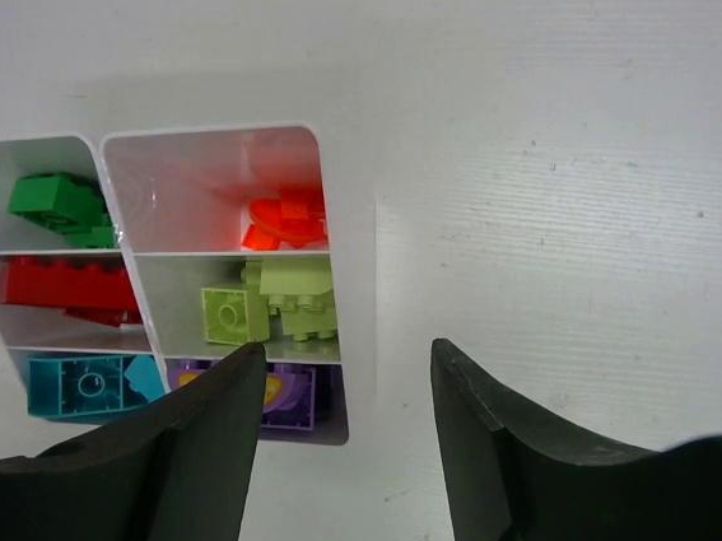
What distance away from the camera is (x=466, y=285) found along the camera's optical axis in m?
0.307

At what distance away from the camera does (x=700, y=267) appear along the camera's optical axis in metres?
0.279

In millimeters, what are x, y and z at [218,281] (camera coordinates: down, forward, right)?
(7, 300, -85)

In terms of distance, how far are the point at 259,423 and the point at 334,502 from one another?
216 millimetres

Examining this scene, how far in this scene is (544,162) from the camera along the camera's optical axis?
0.978 ft

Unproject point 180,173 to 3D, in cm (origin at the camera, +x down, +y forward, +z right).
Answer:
(-4.8, 25.3, -9.0)

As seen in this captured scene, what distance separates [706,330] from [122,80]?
407mm

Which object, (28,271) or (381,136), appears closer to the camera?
(28,271)

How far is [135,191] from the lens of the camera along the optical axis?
22.7 centimetres

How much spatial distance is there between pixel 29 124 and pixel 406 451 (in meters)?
0.358

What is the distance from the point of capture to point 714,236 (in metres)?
0.278

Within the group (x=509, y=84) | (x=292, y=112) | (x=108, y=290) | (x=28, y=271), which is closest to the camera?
(x=28, y=271)

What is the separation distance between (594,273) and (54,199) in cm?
30.0

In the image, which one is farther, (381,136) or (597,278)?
(381,136)

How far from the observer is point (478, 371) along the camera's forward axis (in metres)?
0.114

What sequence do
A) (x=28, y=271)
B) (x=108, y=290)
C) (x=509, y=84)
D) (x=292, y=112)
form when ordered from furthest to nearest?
1. (x=292, y=112)
2. (x=509, y=84)
3. (x=108, y=290)
4. (x=28, y=271)

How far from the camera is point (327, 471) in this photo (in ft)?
1.064

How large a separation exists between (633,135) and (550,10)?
3.48 inches

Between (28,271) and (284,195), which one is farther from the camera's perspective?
(284,195)

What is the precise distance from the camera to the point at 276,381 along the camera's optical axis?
9.06 inches

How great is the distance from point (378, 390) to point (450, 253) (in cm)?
9.7

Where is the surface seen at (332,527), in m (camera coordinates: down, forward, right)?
(0.169, 0.323, -0.018)

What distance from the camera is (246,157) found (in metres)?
0.234
